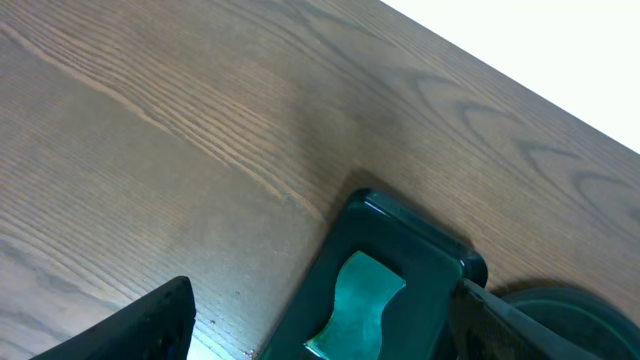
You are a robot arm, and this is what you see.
In this wrist-cam shot, is the sponge at (360, 300) on the left or the right side of the fingers? Reply in plain English. To bring the tool in line with the sponge at (360, 300), nudge it right.
Operator here: in the gripper camera, should I jog up or down to aim at the sponge at (360, 300)? Reply in plain English. For pointing at the sponge at (360, 300), the required shift in the wrist image is down.
Tell me the along-axis distance from the gripper's tips to the sponge at (360, 300). Report lengths in m. Reply in plain English. Along where the gripper points, the separation between its tips and the sponge at (360, 300) is 0.189 m.
